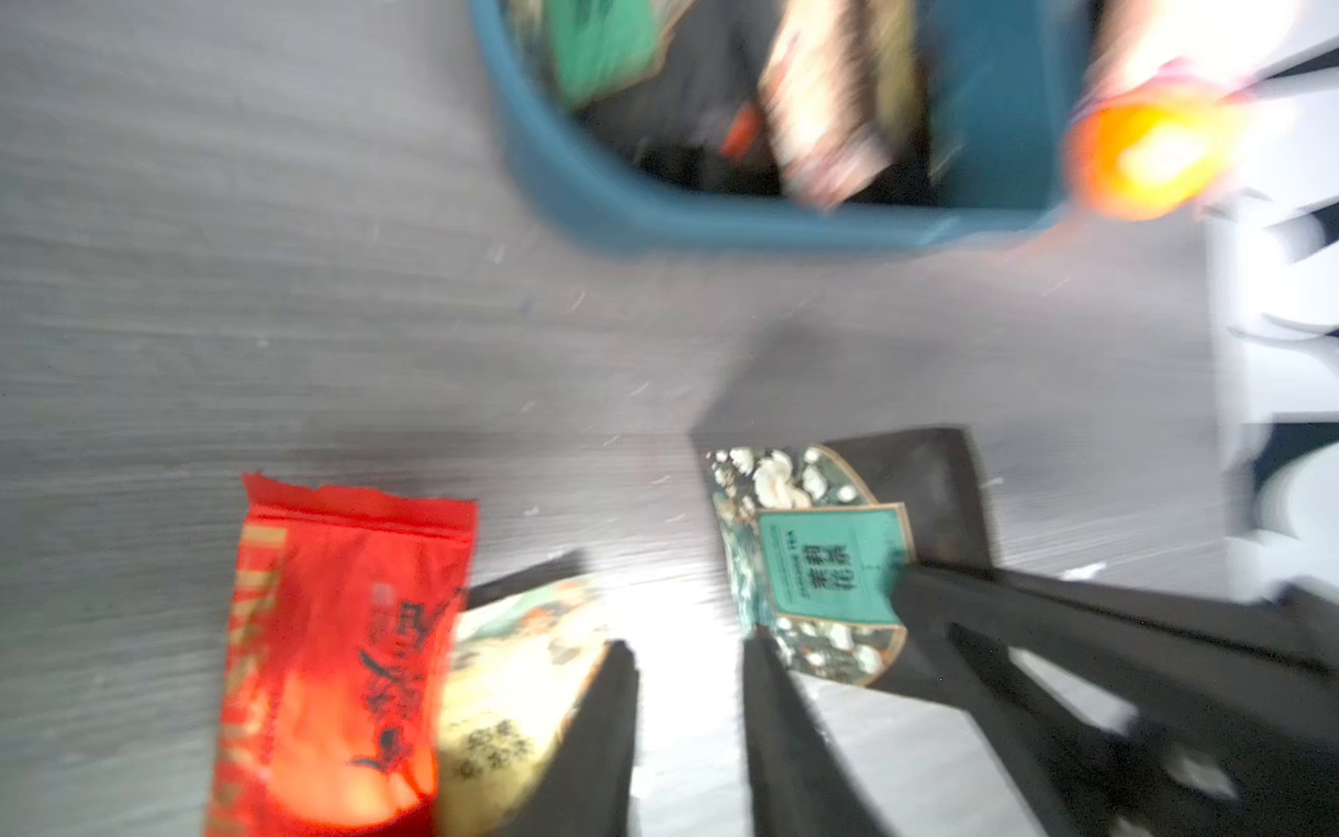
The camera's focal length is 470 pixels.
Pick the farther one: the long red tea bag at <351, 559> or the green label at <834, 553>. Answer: The green label
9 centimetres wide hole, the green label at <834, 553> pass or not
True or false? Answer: True
